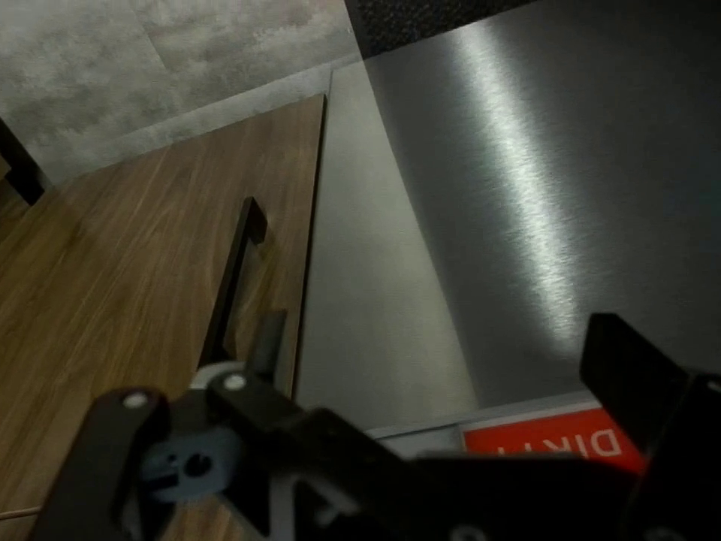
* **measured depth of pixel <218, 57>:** 0.828m
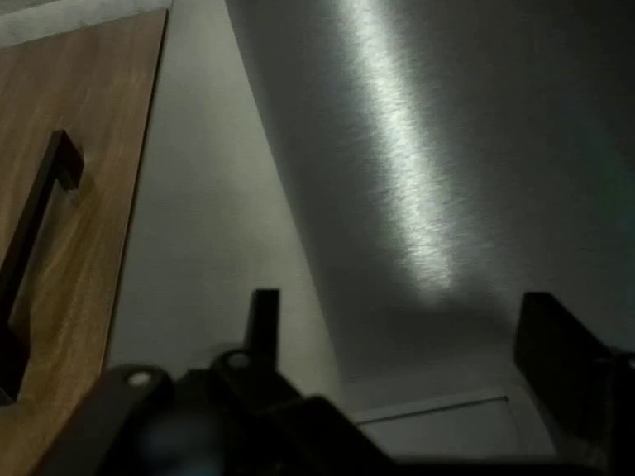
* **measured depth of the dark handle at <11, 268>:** 0.337m
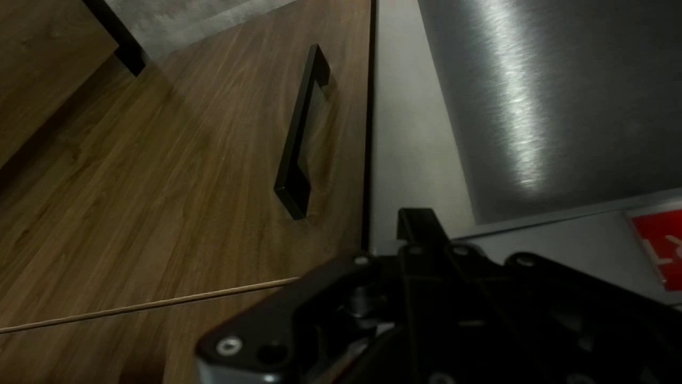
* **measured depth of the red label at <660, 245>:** 0.159m
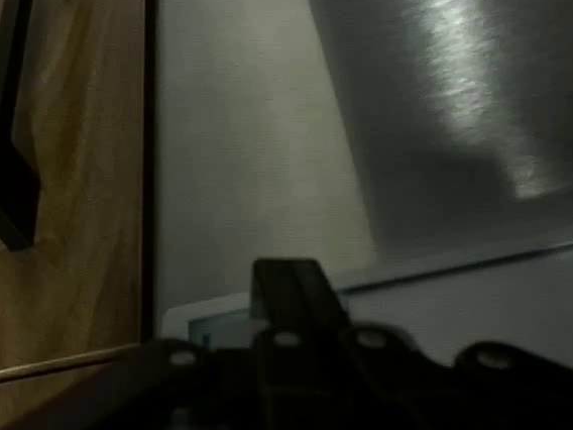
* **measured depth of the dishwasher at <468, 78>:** 0.241m
